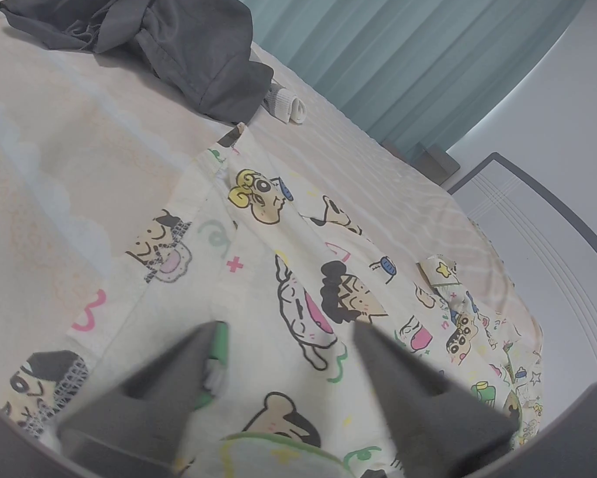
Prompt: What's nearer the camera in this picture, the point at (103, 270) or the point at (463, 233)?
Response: point at (103, 270)

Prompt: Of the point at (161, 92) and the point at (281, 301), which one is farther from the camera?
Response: point at (161, 92)

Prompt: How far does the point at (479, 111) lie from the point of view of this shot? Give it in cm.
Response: 112.5

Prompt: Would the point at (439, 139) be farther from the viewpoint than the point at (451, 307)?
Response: yes

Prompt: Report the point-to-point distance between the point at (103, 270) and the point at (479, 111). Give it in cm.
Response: 186.4

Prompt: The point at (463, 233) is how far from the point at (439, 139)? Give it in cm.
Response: 115.2

